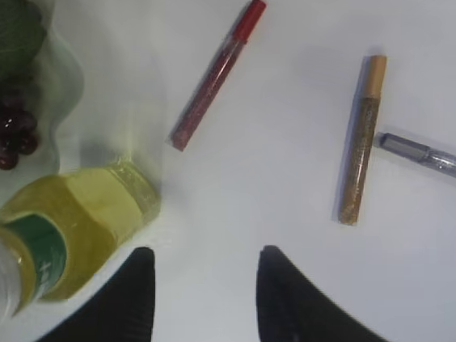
Q1. What's the vertical misalignment between the gripper heading and the red stick seen at <217, 69>, seen in the wrist cam?
A1. 0.034 m up

Q2. How far are the gripper fingertips from the gold stick seen at <363, 142>?
A2. 0.226 m

Q3. Tell me if the grape seen at <1, 143> is further right than the fingers. Answer yes or no.
A3. no

